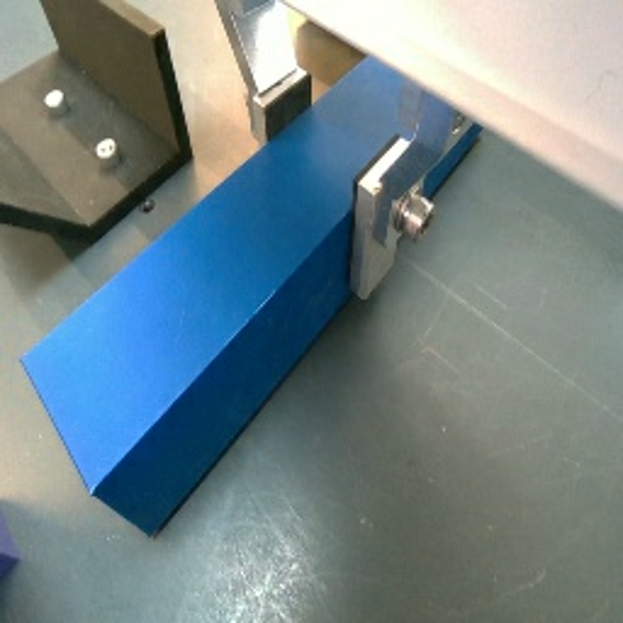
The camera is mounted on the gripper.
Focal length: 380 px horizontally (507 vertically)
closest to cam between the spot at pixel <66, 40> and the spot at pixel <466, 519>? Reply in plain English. The spot at pixel <466, 519> is closer.
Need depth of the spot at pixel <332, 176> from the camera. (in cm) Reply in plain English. That's 12.1 cm.
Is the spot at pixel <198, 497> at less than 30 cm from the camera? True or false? true
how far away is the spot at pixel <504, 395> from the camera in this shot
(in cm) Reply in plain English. Estimated at 13.2 cm.
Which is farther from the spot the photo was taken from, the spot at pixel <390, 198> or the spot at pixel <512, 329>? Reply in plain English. The spot at pixel <512, 329>, it's more distant.
